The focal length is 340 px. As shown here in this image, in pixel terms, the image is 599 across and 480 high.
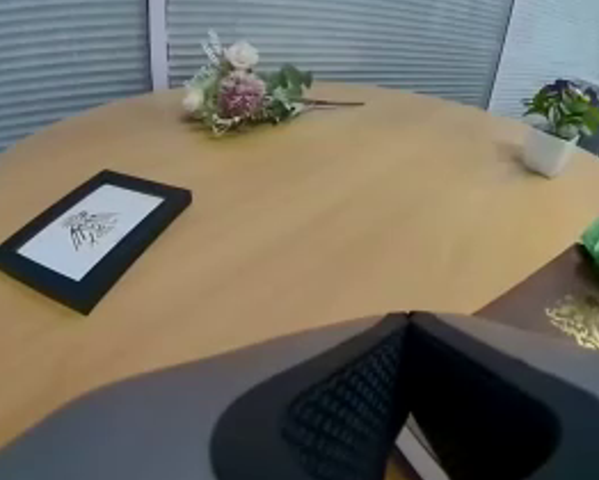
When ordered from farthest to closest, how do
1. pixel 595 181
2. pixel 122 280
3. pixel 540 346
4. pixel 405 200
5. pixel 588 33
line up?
pixel 588 33
pixel 595 181
pixel 405 200
pixel 122 280
pixel 540 346

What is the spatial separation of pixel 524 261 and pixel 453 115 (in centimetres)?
44.7

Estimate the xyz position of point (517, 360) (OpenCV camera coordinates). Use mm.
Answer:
(46, 29, 67)

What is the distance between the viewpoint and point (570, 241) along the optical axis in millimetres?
302

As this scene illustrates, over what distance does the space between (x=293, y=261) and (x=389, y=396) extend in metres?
0.205

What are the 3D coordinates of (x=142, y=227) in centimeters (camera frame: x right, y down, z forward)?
(-13.4, -0.7, 30.7)

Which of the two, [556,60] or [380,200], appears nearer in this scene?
[380,200]

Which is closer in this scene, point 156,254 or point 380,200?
point 156,254

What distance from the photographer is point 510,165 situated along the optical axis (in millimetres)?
444

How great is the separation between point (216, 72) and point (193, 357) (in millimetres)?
406

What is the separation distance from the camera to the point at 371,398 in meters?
0.089

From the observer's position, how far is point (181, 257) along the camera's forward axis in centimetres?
29.9

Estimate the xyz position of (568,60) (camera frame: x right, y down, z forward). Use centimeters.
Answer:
(122.2, -80.2, 111.7)

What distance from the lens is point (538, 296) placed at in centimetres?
19.6

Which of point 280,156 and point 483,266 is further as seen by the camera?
point 280,156

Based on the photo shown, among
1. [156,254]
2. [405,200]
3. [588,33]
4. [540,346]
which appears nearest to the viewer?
[540,346]

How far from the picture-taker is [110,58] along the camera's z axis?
0.624 meters

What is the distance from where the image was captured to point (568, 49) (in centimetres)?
107.4

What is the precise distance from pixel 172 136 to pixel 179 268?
267 mm

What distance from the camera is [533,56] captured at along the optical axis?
3.359 ft

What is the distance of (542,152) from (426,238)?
275 mm

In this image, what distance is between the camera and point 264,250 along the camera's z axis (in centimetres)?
30.8

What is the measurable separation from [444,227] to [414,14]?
76.8cm
